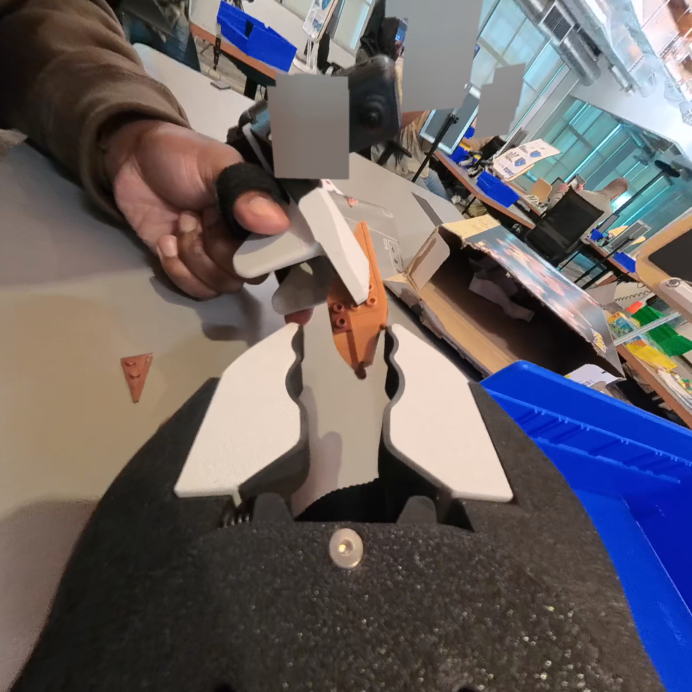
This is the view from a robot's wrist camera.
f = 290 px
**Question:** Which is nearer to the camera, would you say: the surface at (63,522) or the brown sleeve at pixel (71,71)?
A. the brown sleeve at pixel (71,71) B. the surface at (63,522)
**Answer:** B.

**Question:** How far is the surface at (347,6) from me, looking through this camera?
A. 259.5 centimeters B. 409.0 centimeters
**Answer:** B.

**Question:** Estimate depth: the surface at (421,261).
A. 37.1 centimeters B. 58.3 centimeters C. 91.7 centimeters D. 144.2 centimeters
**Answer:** A.

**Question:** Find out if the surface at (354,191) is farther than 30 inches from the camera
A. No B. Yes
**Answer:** A.

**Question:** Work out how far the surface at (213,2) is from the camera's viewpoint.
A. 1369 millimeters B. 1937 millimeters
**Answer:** A.

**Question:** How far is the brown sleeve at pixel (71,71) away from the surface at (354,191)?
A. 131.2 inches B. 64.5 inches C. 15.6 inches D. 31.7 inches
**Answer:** C.

